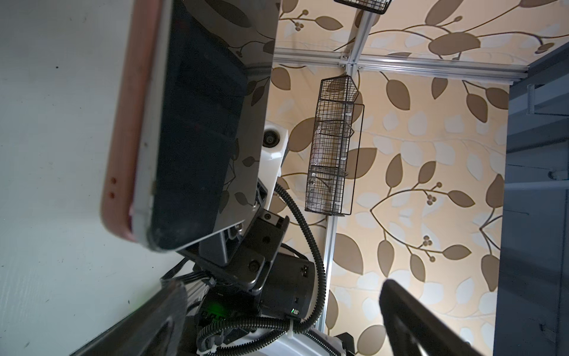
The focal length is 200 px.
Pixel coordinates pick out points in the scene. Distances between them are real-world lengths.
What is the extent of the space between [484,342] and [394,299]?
0.889 metres

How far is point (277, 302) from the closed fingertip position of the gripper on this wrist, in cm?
15.1

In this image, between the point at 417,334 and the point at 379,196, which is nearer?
the point at 417,334

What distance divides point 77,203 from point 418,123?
0.875m

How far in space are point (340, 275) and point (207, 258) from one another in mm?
639

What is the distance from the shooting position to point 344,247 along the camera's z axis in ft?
2.207

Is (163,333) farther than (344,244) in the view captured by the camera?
No

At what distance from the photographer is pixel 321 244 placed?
2.230ft

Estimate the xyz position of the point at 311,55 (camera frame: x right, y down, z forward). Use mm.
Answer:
(98, -413, 713)

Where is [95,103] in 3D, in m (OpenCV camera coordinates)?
(-0.265, -0.098, 0.279)

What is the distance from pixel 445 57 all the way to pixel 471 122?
0.220 metres

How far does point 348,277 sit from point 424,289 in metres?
0.242

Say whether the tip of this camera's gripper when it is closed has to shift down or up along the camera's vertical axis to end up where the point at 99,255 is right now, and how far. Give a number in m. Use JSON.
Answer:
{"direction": "down", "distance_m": 0.062}

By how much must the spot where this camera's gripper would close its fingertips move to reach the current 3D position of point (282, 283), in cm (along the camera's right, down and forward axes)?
(-0.1, 5.9, 12.9)

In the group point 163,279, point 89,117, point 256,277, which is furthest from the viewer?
point 163,279

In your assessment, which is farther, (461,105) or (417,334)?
(461,105)

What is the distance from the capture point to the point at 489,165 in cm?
65.3

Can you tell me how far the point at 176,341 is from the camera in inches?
3.40

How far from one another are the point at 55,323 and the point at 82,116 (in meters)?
0.261

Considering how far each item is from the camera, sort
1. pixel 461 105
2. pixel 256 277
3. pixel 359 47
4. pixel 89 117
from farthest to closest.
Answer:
1. pixel 461 105
2. pixel 359 47
3. pixel 89 117
4. pixel 256 277

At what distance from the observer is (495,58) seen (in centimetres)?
62.1

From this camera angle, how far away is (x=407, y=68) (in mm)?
683

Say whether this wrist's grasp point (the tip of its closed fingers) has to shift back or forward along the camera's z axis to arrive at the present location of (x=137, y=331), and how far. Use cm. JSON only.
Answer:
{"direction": "back", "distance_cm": 3.0}

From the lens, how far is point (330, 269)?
0.657 meters

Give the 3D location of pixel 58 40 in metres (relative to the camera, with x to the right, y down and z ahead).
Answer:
(-0.264, -0.150, 0.231)

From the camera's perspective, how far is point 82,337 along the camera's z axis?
30.2 cm

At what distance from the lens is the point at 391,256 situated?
0.657m
